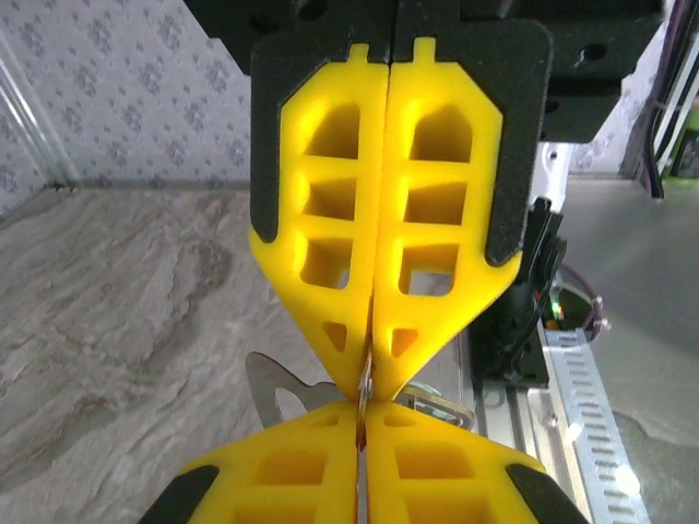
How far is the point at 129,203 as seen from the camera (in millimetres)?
701

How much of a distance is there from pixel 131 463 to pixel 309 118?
0.394 meters

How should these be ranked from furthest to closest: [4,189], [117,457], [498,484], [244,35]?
[4,189] > [117,457] > [244,35] > [498,484]

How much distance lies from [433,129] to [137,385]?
443 millimetres

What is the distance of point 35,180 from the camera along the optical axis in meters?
0.780

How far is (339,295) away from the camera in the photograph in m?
0.081

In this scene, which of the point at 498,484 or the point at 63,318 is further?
the point at 63,318

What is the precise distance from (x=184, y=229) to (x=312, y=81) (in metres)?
0.606

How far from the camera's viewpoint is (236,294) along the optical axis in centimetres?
51.9

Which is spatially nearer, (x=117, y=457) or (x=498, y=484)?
(x=498, y=484)

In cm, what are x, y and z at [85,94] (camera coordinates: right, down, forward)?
(-45.6, -28.5, 71.9)

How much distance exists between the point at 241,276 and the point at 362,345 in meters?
0.485

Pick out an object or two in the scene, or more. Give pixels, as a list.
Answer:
- flat silvery key (271, 391)

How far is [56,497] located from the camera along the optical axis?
34.7cm

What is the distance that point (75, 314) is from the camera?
0.508m

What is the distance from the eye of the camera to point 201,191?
714 millimetres

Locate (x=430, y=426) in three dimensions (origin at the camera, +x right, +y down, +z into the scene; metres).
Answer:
(0.013, 0.029, 0.076)

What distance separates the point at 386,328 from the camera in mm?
80
